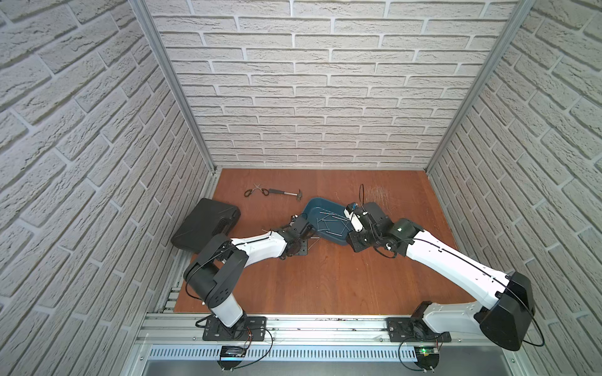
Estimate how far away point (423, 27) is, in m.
0.77
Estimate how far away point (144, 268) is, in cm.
75.9
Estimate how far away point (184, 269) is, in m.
0.90
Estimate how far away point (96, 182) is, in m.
0.58
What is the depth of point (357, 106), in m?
1.00
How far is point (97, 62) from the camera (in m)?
0.58
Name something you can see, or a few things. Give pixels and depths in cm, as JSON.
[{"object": "black plastic tool case", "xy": [208, 217], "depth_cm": 96.5}, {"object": "small black-handled hammer", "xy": [299, 195], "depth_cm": 110.3}, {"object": "teal plastic storage box", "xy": [330, 220], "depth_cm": 102.2}, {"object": "black-handled scissors", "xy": [248, 193], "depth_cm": 112.0}, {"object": "aluminium front rail", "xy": [286, 339], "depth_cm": 74.8}]
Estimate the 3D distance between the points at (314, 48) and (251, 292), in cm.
91.3
